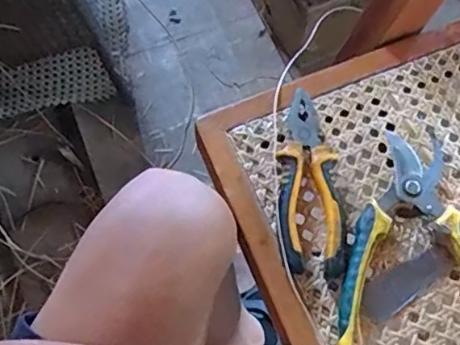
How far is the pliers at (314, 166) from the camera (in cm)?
46.4
